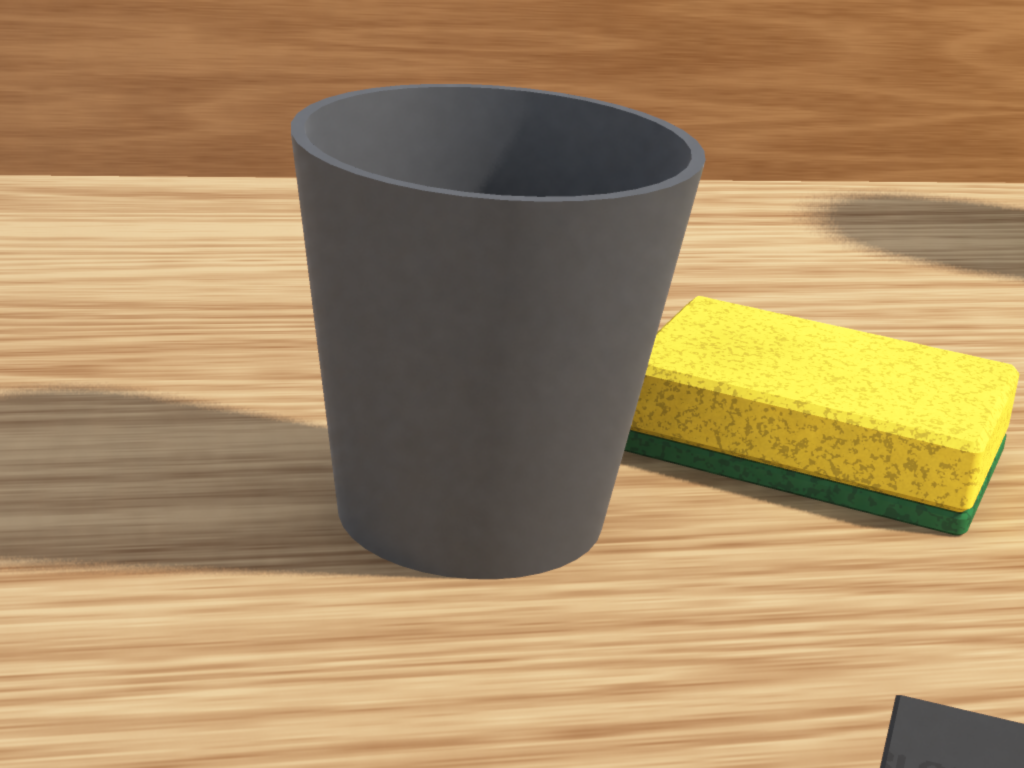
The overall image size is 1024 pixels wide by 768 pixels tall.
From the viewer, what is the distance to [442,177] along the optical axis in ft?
1.404

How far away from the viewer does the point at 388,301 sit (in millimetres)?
362

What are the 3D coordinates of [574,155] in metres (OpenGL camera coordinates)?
(0.015, 0.055, -0.424)

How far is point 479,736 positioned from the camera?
0.339 meters

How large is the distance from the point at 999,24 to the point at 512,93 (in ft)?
2.090

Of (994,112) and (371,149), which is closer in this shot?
(371,149)

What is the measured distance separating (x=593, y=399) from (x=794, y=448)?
0.270ft

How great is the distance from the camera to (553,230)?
34.9cm

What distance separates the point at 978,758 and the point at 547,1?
2.304 feet

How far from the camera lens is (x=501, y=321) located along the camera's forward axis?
1.176 ft

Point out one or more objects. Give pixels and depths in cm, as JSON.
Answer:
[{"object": "sponge", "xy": [825, 412], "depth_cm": 43.4}]

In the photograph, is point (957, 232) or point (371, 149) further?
point (957, 232)

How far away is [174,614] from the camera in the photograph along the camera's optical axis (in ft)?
1.217

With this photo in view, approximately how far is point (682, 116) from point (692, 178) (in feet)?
1.992

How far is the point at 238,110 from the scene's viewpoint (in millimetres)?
910

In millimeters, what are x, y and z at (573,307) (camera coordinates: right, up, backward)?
(13, 16, -361)

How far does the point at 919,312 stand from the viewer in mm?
575

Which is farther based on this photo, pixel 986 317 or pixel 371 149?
pixel 986 317
